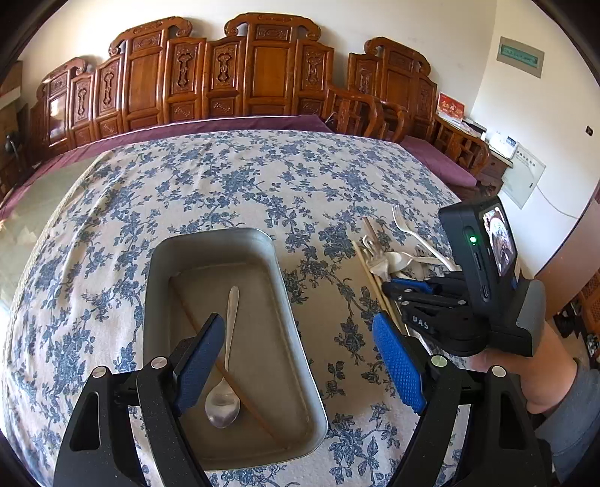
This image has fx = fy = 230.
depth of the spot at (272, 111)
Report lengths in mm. 1078 millimetres
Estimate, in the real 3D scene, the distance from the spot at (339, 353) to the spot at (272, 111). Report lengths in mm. 1248 millimetres
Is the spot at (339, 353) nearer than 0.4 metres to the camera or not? Yes
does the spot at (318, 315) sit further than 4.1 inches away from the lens Yes
